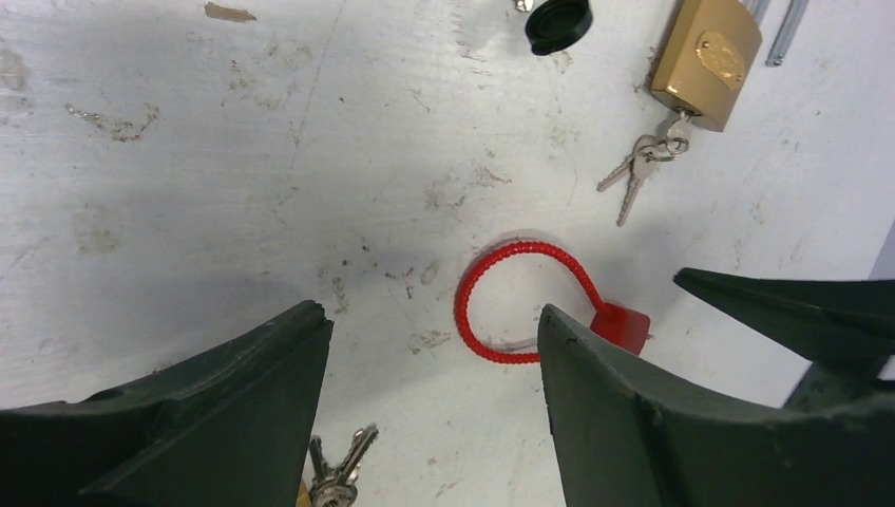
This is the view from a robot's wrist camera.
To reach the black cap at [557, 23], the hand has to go right.
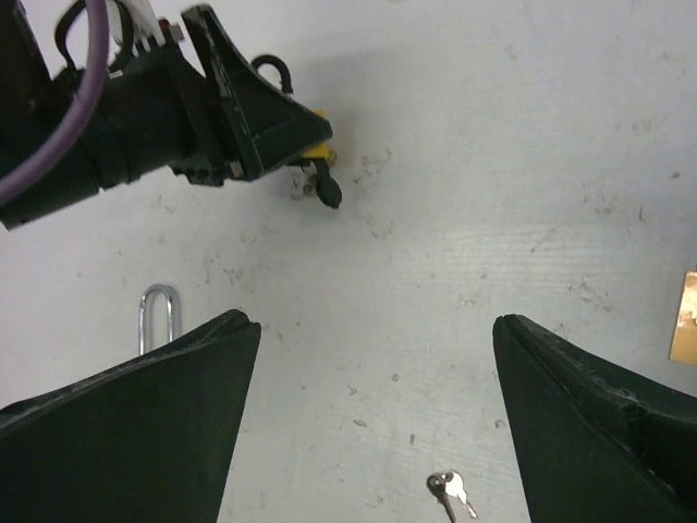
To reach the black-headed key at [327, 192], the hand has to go left.
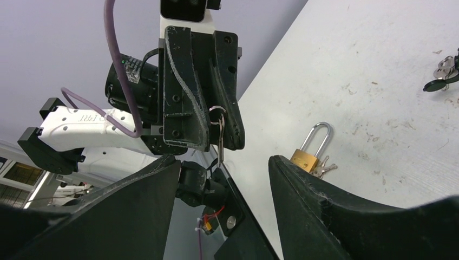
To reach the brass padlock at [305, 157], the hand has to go right.
